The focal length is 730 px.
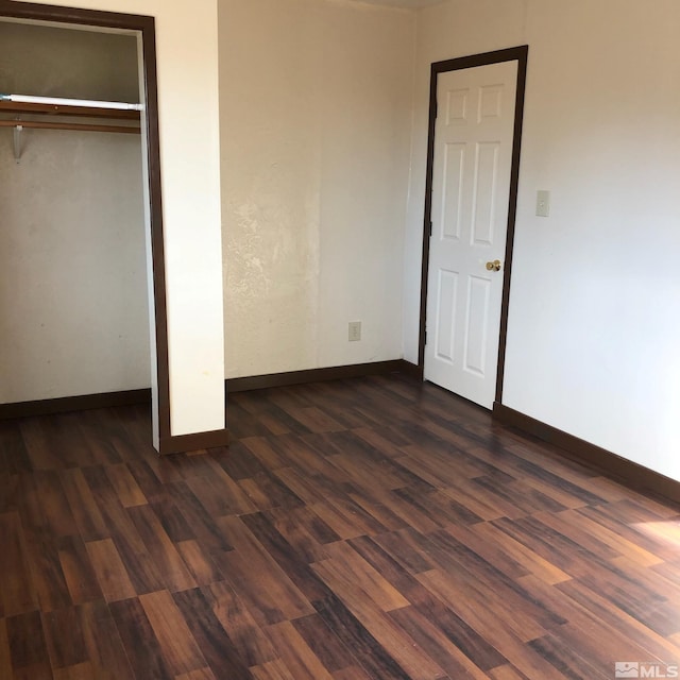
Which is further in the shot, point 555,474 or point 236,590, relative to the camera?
point 555,474

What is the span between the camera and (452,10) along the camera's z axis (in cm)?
455

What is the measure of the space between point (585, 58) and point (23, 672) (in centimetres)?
353

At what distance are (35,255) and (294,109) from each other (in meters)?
1.82

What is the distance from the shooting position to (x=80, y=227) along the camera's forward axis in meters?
4.21

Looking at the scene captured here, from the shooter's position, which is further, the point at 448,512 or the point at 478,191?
the point at 478,191

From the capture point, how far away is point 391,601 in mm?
2543

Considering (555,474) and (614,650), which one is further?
(555,474)

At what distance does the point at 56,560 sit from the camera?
2.76 meters

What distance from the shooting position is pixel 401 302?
5.32 meters

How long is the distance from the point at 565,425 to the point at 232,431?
72.7 inches

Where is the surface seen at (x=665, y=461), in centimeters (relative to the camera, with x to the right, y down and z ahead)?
(152, 57, 342)

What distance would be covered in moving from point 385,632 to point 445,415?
222 cm

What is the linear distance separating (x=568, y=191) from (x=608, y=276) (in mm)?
512

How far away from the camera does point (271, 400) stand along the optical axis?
4.73 metres

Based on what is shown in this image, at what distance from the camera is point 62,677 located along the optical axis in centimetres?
213

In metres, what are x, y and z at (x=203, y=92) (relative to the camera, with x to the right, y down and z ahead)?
(-0.65, -1.18, 3.50)

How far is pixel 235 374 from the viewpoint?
4.84m

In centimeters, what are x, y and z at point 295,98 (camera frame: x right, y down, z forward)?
(-28, -154, 465)

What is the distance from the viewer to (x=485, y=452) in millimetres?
3926

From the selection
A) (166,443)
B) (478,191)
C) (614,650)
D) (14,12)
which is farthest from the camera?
(478,191)

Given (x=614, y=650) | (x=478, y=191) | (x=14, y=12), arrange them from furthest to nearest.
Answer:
(x=478, y=191), (x=14, y=12), (x=614, y=650)

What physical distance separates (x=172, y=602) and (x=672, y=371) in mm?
2383
